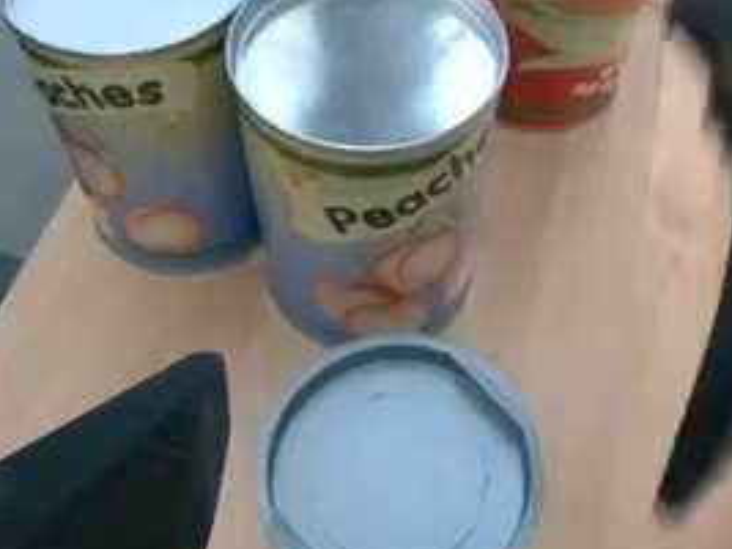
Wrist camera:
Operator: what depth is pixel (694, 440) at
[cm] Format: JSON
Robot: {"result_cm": 17}
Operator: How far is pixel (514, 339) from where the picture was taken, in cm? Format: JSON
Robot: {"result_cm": 28}
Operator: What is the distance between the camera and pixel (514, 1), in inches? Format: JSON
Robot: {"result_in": 11}
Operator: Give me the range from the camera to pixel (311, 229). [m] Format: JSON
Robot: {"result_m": 0.23}
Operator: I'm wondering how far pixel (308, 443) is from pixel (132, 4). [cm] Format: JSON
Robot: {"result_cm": 12}
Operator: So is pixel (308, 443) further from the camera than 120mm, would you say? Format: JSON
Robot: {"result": true}
